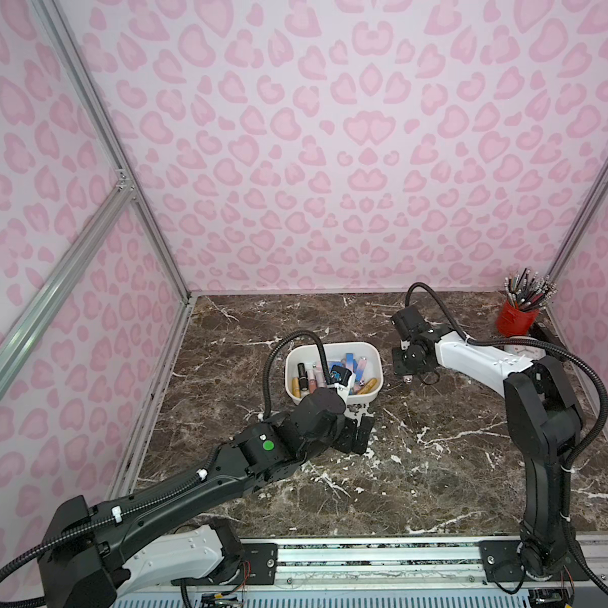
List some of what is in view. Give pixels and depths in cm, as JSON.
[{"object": "bundle of pens", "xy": [526, 291], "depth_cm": 104.7}, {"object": "red pen holder cup", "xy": [511, 321], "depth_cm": 105.5}]
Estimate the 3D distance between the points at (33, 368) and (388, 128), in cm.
89.1
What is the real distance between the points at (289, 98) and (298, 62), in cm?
7.4
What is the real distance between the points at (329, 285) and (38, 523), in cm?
91.5
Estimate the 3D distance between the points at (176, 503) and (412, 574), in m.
0.517
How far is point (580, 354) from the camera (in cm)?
111.7
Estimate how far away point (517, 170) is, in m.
0.972
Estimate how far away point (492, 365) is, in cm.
59.8
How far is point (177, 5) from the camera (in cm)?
72.4
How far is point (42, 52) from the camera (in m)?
0.711
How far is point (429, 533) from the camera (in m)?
0.792
